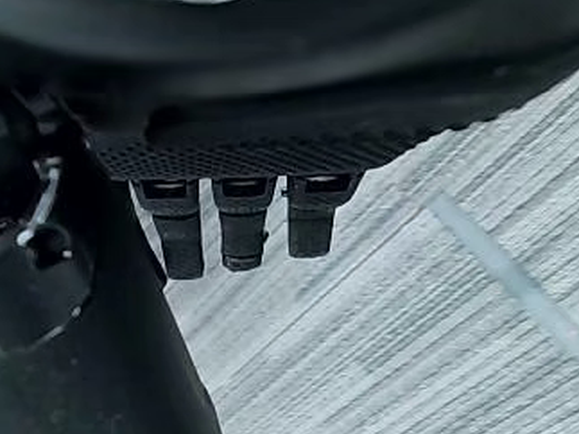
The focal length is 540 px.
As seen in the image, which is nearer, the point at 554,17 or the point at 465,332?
the point at 554,17

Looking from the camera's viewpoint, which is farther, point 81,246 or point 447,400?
point 447,400

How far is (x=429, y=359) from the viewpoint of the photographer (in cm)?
60.9

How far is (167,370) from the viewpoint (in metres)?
0.07

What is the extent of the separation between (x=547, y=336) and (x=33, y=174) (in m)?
0.59

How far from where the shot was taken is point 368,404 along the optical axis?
2.046 ft

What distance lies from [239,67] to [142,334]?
0.03 meters

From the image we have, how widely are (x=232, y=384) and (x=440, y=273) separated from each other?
0.961 ft

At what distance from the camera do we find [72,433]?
2.28 inches

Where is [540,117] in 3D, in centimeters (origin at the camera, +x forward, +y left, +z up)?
(61.9, -23.8, 9.1)

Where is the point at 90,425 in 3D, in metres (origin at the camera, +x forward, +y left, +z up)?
(0.059, 0.023, -0.025)

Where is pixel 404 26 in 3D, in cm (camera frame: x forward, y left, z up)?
(5.6, -1.0, 1.7)

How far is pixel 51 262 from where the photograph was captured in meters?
0.06

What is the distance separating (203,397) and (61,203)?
3.6 cm

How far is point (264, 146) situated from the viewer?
0.08m

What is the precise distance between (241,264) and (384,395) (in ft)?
1.53

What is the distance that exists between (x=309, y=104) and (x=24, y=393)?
46 millimetres

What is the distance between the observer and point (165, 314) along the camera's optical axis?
7.2cm

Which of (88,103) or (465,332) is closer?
(88,103)

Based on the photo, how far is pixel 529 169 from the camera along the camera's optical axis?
0.61 meters

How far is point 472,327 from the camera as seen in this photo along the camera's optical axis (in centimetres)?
59.9
